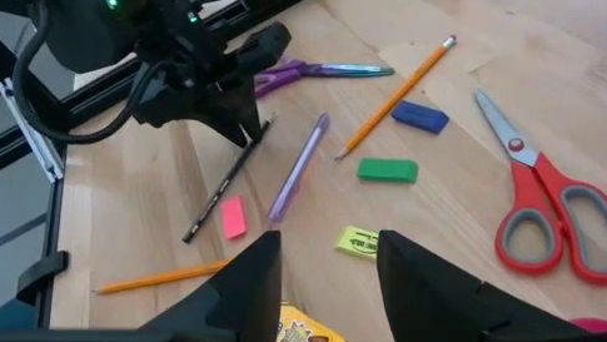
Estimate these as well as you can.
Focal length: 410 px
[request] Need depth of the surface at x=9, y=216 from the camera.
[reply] Along the camera's viewing axis, the surface at x=9, y=216 is 81.1 inches out.
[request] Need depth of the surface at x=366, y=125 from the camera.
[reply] Along the camera's viewing axis, the surface at x=366, y=125 is 15.3 inches out.
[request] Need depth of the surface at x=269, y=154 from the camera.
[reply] Along the camera's viewing axis, the surface at x=269, y=154 is 16.4 inches out.
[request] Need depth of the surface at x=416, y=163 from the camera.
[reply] Along the camera's viewing axis, the surface at x=416, y=163 is 13.7 inches out.
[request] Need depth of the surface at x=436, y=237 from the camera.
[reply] Along the camera's viewing axis, the surface at x=436, y=237 is 11.7 inches out.
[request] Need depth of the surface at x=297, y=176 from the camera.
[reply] Along the camera's viewing axis, the surface at x=297, y=176 is 14.8 inches out.
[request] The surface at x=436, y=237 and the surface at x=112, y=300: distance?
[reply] The direct distance between the surface at x=436, y=237 and the surface at x=112, y=300 works out to 11.3 inches.
